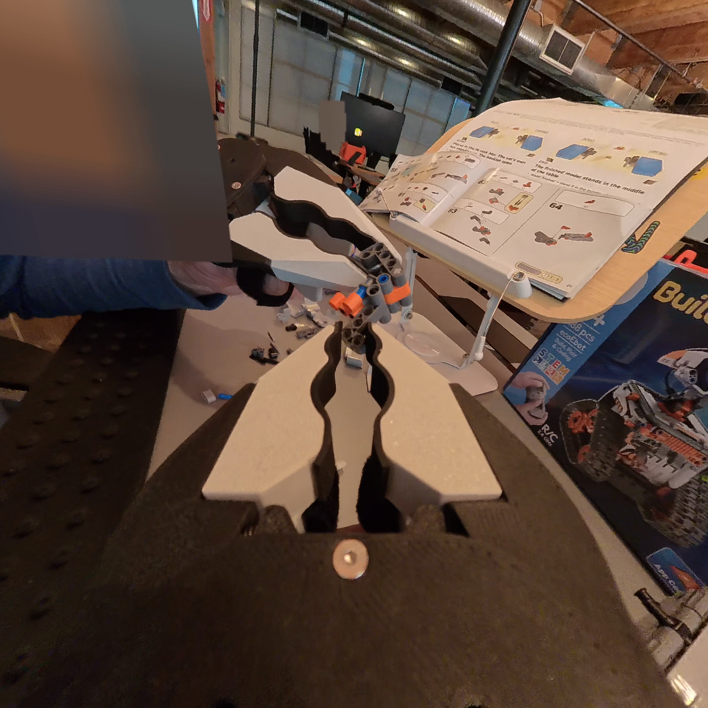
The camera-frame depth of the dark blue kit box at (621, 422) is 29.9 cm.
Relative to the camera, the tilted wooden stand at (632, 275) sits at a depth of 28.1 cm.
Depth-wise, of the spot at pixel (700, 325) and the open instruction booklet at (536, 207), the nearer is the spot at pixel (700, 325).
